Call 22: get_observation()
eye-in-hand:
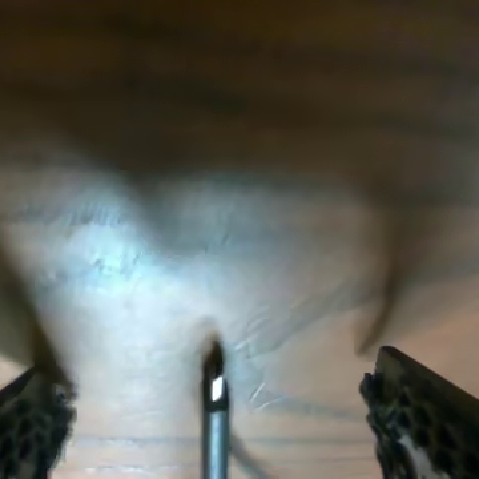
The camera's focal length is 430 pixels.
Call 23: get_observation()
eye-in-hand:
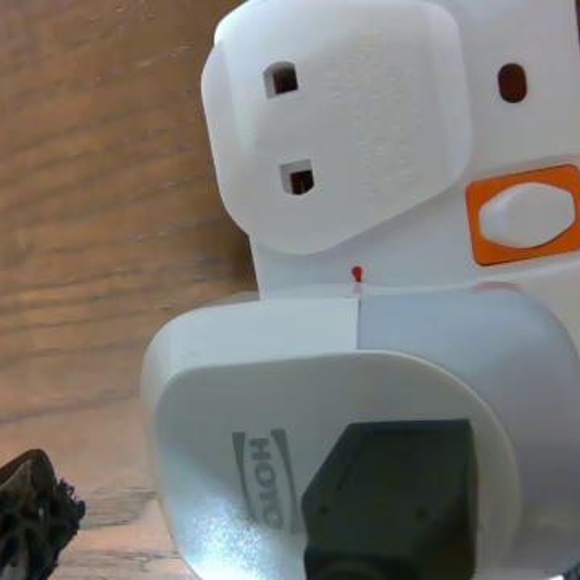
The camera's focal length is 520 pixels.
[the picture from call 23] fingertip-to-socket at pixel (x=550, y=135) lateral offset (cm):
right by 4.8
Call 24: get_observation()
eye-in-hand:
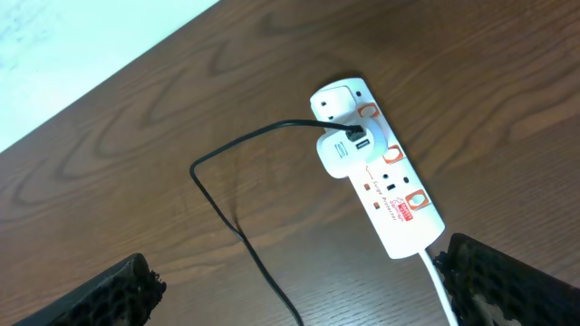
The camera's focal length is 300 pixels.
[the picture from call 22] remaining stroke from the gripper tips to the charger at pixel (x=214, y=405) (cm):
0.9
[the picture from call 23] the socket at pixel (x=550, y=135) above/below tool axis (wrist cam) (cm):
up by 5.7
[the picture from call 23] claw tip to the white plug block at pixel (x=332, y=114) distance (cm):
6.8
